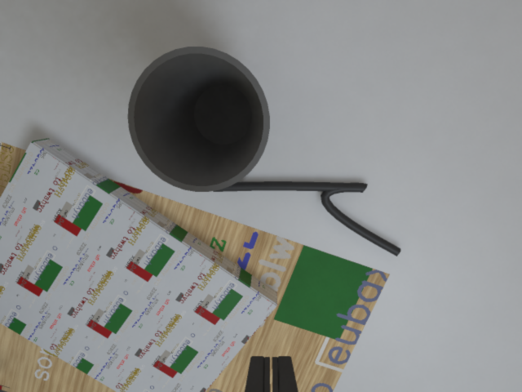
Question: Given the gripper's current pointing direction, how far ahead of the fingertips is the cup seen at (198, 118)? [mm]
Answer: About 157 mm, forward only.

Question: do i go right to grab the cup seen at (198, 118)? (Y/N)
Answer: N

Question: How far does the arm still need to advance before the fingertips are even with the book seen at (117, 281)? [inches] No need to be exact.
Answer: The book seen at (117, 281): 5 in.

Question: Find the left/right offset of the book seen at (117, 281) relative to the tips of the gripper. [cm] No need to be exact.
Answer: 12 cm to the left, roughly.

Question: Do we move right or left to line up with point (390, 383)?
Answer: My answer: right.

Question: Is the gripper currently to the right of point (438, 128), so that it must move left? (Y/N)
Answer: N

